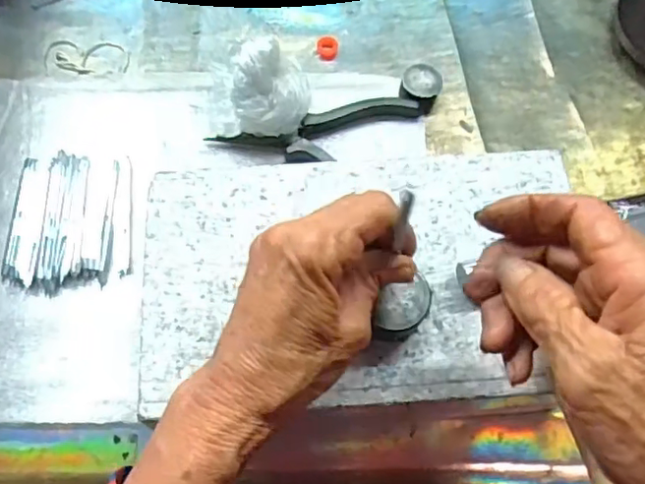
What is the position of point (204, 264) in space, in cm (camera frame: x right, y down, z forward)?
(-6.5, 1.2, 32.2)

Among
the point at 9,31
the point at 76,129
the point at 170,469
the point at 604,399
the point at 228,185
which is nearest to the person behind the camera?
the point at 604,399

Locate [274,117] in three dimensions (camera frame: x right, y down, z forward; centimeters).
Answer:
(-3.4, -8.7, 41.5)

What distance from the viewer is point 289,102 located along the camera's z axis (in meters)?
0.416

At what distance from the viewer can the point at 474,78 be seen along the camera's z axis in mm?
479

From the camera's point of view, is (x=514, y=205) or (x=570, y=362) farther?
(x=514, y=205)

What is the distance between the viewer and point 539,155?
36.2 cm

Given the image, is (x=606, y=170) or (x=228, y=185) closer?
(x=228, y=185)

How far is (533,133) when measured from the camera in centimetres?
46.2

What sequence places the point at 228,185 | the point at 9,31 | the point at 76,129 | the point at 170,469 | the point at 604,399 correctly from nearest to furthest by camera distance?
1. the point at 604,399
2. the point at 170,469
3. the point at 228,185
4. the point at 76,129
5. the point at 9,31

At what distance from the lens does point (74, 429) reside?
358mm

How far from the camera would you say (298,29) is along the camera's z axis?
1.626 feet

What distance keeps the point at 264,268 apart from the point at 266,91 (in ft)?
0.670

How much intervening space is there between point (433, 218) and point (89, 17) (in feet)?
1.148

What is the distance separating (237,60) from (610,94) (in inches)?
11.72

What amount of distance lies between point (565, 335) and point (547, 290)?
0.068 ft

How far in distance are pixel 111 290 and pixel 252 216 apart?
127 mm

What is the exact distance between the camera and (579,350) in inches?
7.96

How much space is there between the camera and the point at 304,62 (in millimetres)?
479

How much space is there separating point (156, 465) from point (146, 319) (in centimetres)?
9.2

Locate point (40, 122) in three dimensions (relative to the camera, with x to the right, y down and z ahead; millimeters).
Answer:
(-215, -91, 444)

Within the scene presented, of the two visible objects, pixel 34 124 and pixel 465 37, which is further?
pixel 465 37

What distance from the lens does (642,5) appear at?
505 mm
